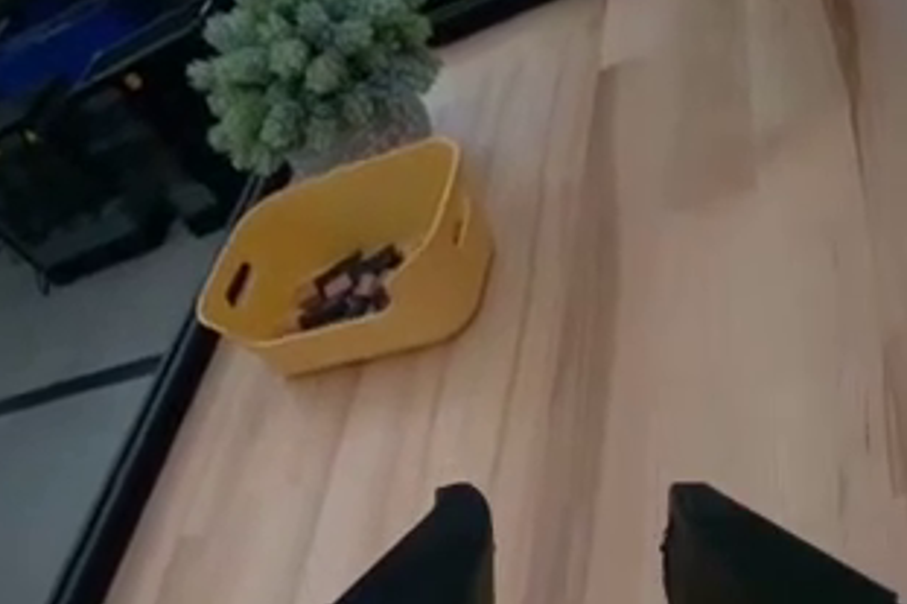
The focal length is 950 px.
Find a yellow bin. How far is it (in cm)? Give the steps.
Position in the image: (389, 199)
Endpoints: (199, 318), (484, 223)
Size in the image = √((484 − 199)² + (318 − 223)²) = 300 px
Physical size ≈ 16.2 cm
Depth = focal length × physical size / size in the image = 950 × 16.2 / 300 = 51.3 cm
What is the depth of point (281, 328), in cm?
54.2
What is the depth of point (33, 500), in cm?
227.6
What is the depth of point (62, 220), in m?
2.89
